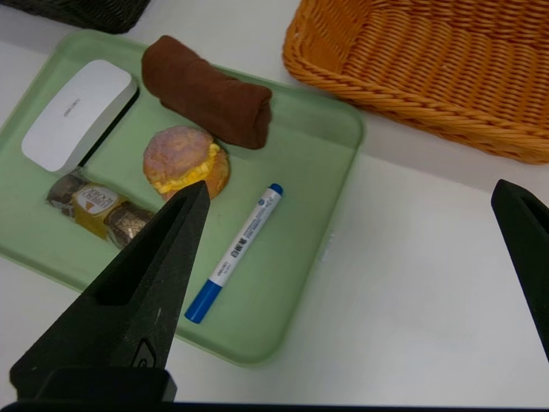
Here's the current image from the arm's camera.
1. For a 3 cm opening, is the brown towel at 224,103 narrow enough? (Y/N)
N
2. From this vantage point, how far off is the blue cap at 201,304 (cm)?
Looks like 33 cm.
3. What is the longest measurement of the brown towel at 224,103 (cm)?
13 cm, roughly.
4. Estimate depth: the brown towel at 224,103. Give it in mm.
Somewhere near 332 mm.
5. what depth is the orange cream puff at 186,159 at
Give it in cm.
Around 33 cm.
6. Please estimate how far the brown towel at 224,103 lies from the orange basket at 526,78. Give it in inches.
12 in or so.
